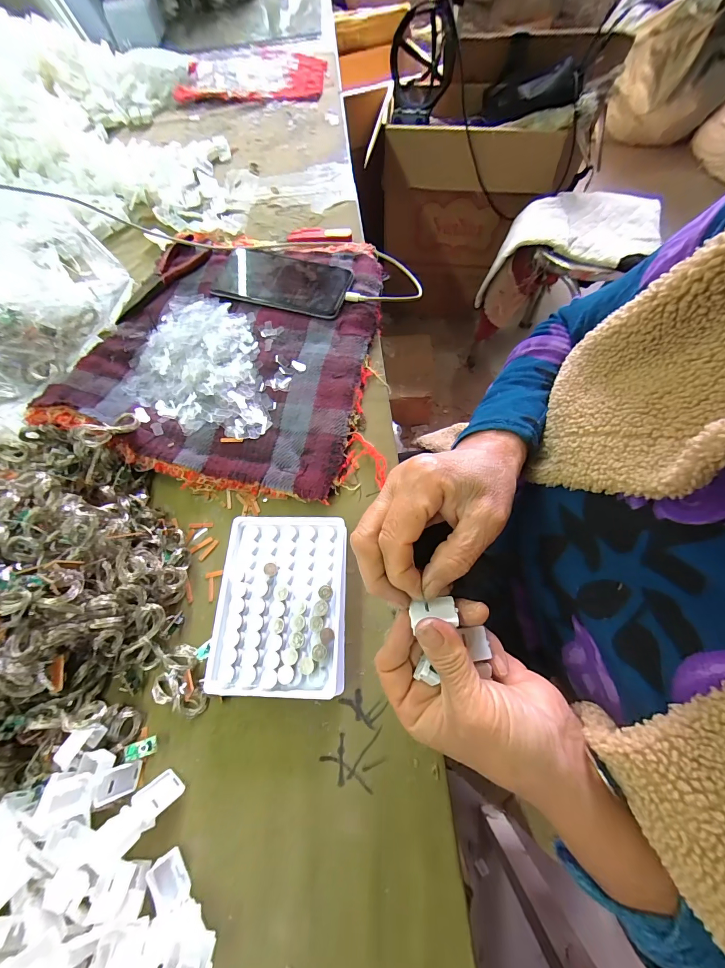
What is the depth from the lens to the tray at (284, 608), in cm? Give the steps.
Edges: (275, 517), (275, 697)
Actual size parallel to the image plane: about 14.2 cm
Apparent size = 697 - 517 = 180 px
Focal length: about 360 px
Depth = focal length * actual size / apparent size = 360 * 14.2 / 180 = 28.4 cm
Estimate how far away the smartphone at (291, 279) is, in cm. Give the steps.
Edges: (221, 270), (345, 298)
Actual size parallel to the image plane: about 15.1 cm
Apparent size = sqrt((345 - 221)^2 + (298 - 270)^2) = 127 px
Depth = focal length * actual size / apparent size = 360 * 15.1 / 127 = 42.8 cm
